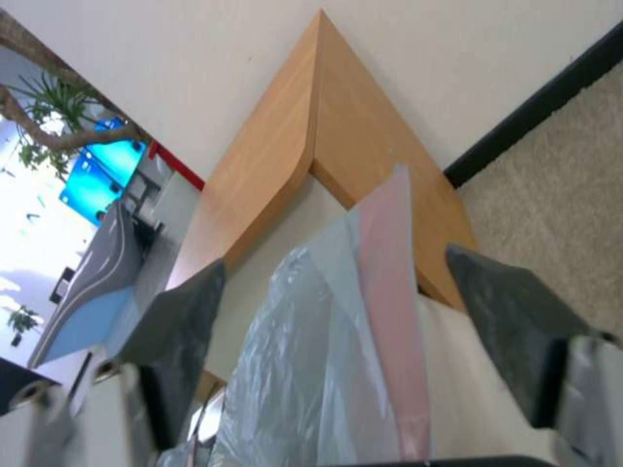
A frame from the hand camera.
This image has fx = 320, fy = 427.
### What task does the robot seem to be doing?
Handling a plastic bag

### is point (60, 294) more distant from the lens than point (280, 45)
(yes/no)
yes

### I'd like the distance from the camera to point (438, 25).
22.9 inches

### If I'm looking through this camera, how far away is the spot seen at (363, 142)?
16.5 inches

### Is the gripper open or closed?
Open

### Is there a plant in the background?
Yes

### Less than 100 inches from the camera: is that where point (26, 295) is? (yes/no)
no

